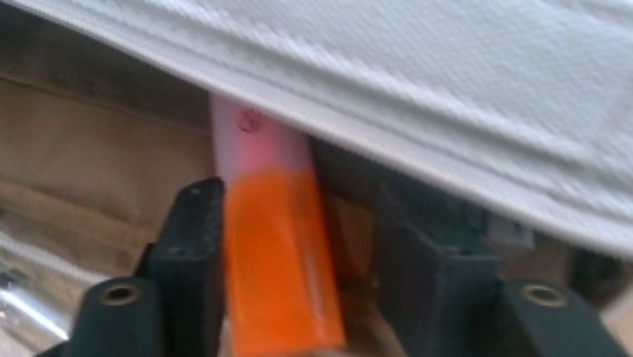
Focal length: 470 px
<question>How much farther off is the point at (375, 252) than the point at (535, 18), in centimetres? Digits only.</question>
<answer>3.0</answer>
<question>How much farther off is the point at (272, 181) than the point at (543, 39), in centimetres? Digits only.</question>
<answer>2.7</answer>
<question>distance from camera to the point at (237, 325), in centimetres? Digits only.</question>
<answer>8.5</answer>
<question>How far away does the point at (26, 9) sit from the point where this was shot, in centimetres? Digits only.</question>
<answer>8.8</answer>
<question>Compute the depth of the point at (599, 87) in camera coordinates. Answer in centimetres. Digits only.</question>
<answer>7.0</answer>
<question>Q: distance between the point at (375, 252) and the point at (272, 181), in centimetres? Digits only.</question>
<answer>2.6</answer>
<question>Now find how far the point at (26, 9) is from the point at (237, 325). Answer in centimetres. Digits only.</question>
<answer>7.5</answer>
